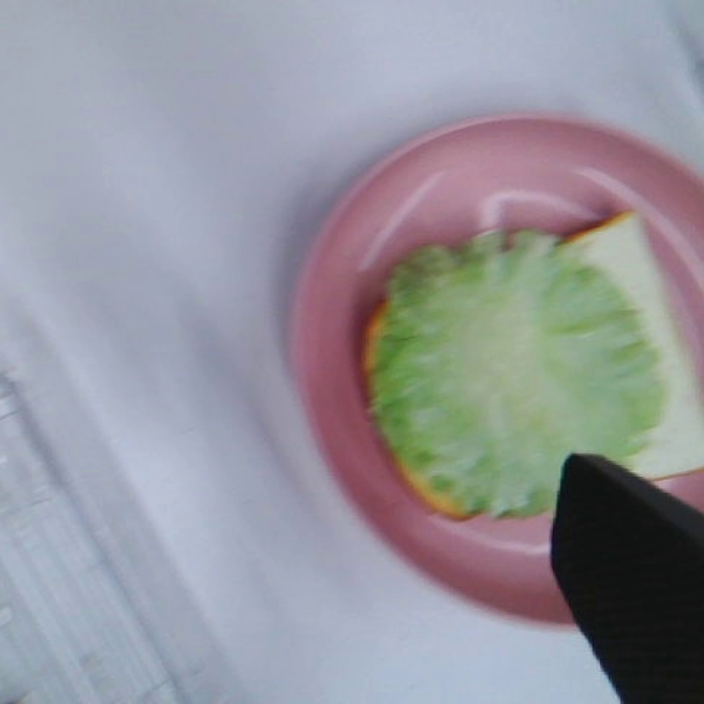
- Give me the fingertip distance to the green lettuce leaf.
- roughly 19.7cm
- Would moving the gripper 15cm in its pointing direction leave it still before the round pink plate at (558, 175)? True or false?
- true
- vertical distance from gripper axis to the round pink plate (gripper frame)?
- 1.9cm up
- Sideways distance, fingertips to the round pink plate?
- 12.9cm right
